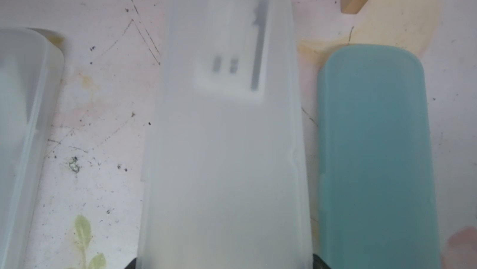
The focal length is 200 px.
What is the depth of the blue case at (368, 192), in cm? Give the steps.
True span ≈ 7.8 cm
Endpoints: (319, 196), (433, 187)
Apparent span = √((433 - 319)² + (196 - 187)²) = 114 px
Distance = focal length × true span / apparent span = 200 × 7.8 / 114 = 13.7 cm
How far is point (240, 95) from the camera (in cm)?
10.4
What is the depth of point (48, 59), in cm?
16.8
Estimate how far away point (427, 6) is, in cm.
17.8
